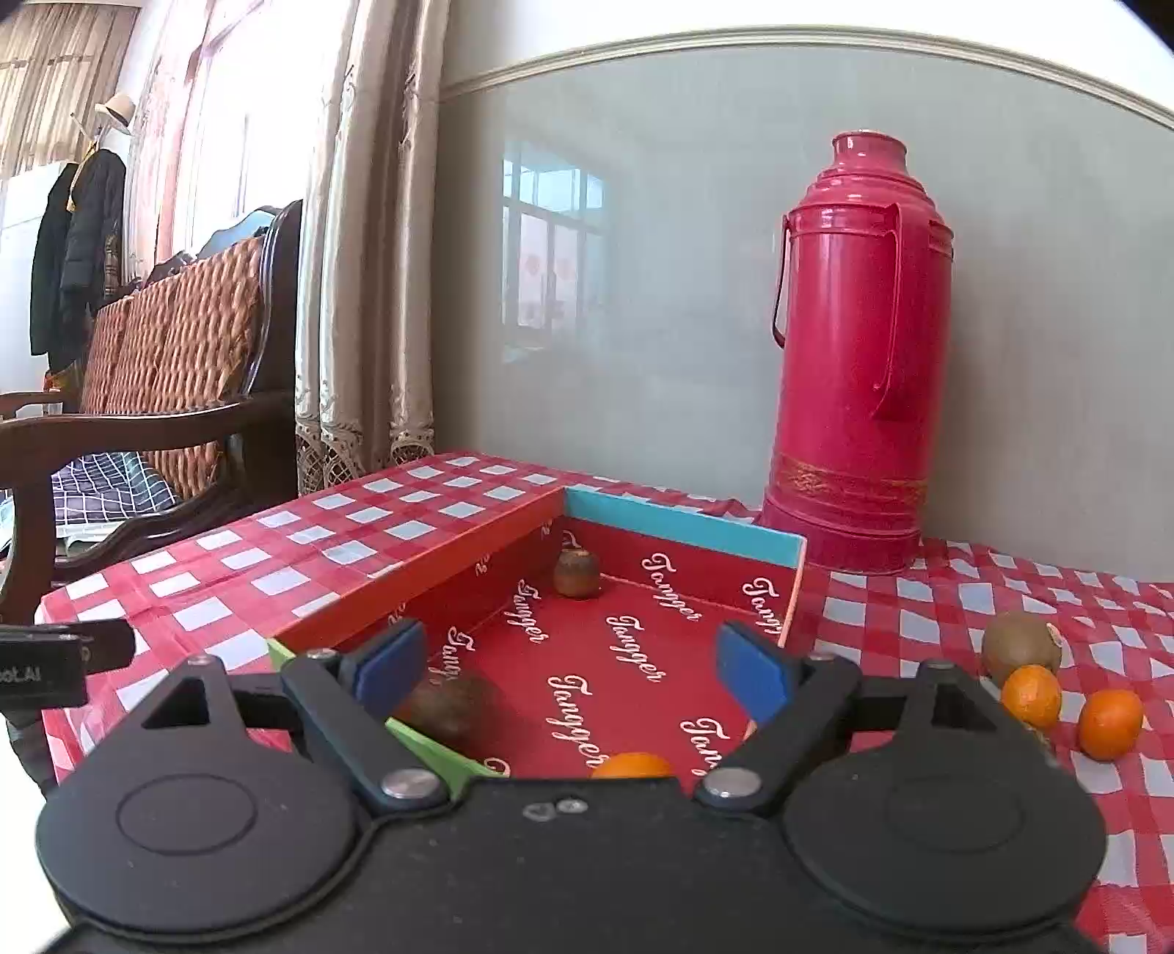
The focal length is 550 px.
Does a push to the right in the image carry the smaller brown fruit at x=574, y=574 toward or away from the red flask?
=> Toward
Which half of the photo would a careless crop have to discard to lose the red flask, right or left?
=> Right
Suppose the image is rotated 180 degrees. Which of the red flask or the smaller brown fruit at x=574, y=574 would end up nearer the bottom edge?
=> The red flask
Sliding a ruler held flat across the picture from its top edge downward, which of the smaller brown fruit at x=574, y=574 or the red flask does the ruler reach first?
=> The red flask
